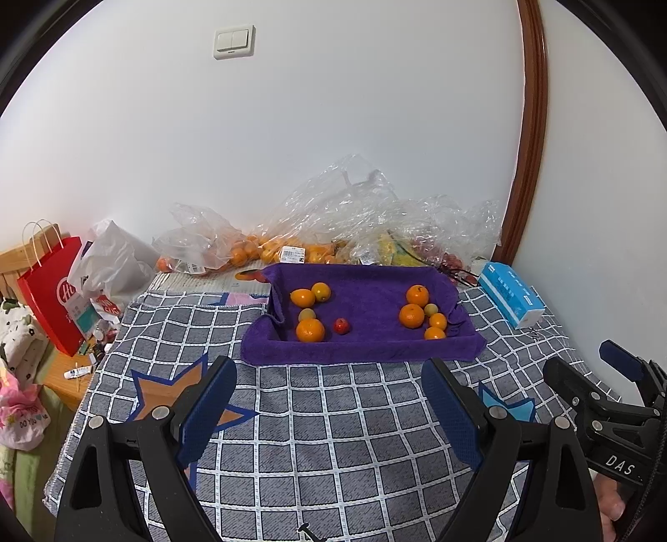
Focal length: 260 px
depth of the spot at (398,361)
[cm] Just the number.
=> 35.3
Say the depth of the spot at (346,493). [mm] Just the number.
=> 197
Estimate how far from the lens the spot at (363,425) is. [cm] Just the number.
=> 27.0
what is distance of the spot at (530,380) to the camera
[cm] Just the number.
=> 30.6
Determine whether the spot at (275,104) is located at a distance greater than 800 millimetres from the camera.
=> No.
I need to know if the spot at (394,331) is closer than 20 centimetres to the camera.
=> No.
